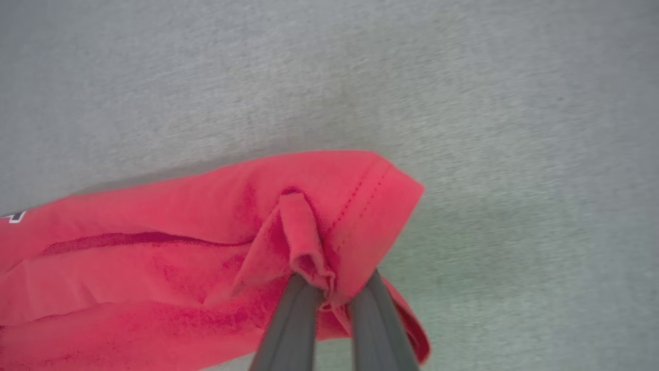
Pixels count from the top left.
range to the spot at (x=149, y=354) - 13.8 cm
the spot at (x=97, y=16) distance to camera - 17.6 cm
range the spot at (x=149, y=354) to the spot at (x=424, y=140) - 19.3 cm
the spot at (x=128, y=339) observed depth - 14.0 cm
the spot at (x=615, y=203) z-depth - 11.9 cm
